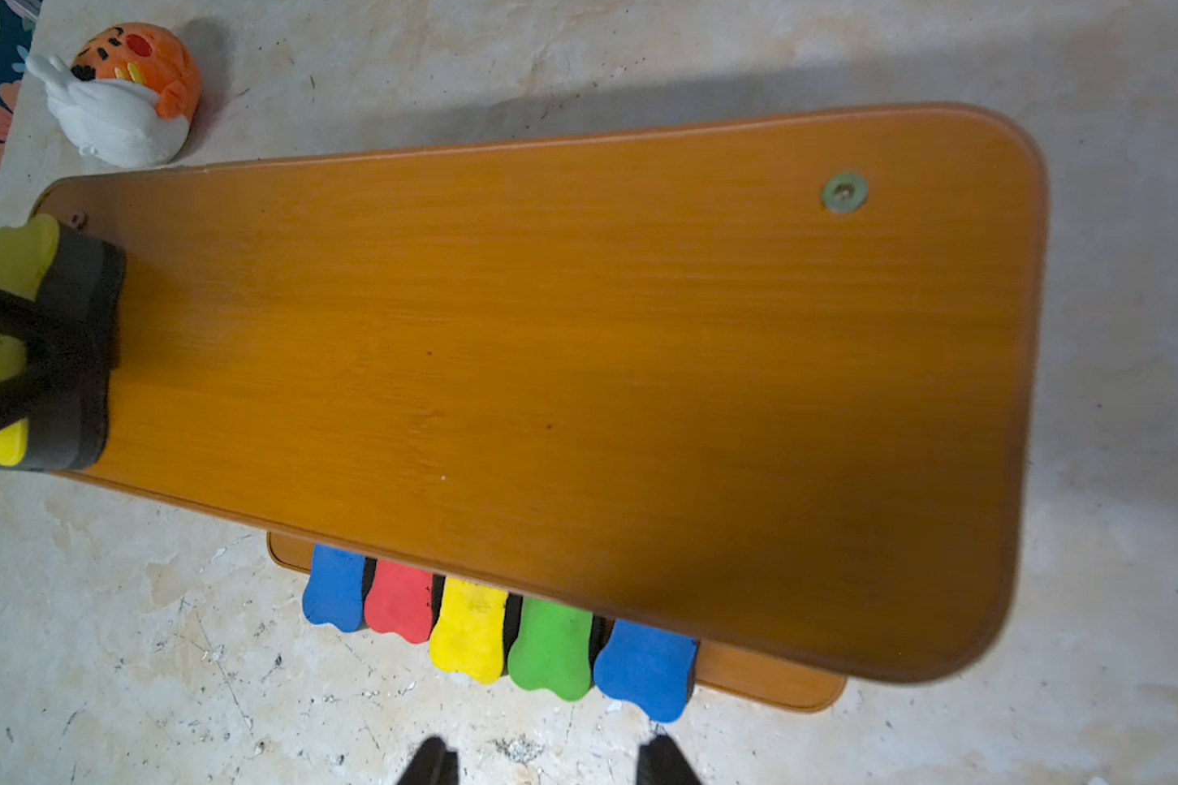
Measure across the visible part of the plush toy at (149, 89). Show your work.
True span: about 9.5 cm
Opposite edges: (60, 122), (199, 72)
Span in pixels = sqrt((199 - 60)^2 + (122 - 72)^2) = 148 px
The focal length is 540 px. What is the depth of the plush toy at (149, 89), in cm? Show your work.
Depth = focal length * true span / span in pixels = 540 * 9.5 / 148 = 34.7 cm
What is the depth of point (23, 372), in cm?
14.8
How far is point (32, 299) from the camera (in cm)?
15.5
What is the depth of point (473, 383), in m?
0.123
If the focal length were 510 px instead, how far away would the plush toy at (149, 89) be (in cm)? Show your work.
Depth = focal length * true span / span in pixels = 510 * 9.5 / 148 = 32.7 cm
